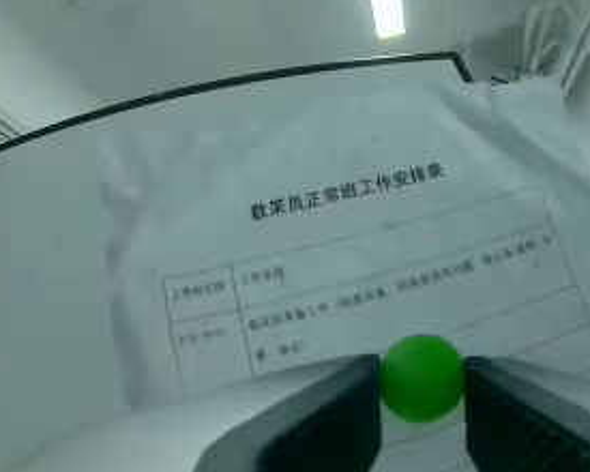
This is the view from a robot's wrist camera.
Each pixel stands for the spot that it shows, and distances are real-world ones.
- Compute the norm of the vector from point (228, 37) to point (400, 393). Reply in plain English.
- Straight-line distance, point (228, 37) to point (400, 393): 285.3 cm.
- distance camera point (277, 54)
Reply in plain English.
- Looking through the camera, point (277, 54) is about 255.2 cm away.
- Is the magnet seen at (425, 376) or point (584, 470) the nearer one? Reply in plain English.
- Of point (584, 470) and the magnet seen at (425, 376), the one nearer the lens is point (584, 470).
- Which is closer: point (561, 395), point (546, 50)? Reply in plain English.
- Between point (561, 395) and point (546, 50), the one more in the foreground is point (561, 395).
